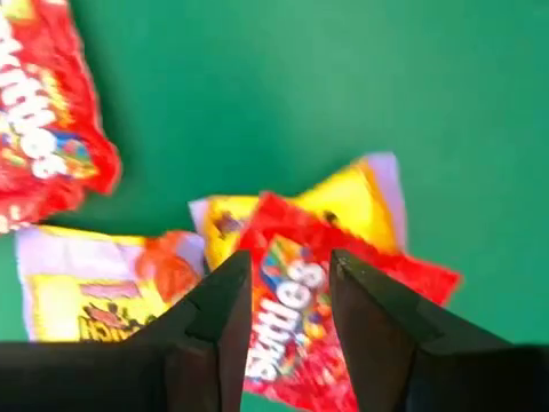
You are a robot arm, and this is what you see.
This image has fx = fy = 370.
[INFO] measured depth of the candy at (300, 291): 12 centimetres
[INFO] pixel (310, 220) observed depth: 12 centimetres
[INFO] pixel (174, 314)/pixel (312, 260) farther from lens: Pixel (312, 260)
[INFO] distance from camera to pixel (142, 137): 14 centimetres
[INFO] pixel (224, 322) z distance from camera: 6 centimetres
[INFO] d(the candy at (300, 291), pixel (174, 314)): 6 centimetres
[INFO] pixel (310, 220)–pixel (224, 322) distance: 6 centimetres
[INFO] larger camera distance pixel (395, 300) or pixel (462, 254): Pixel (462, 254)
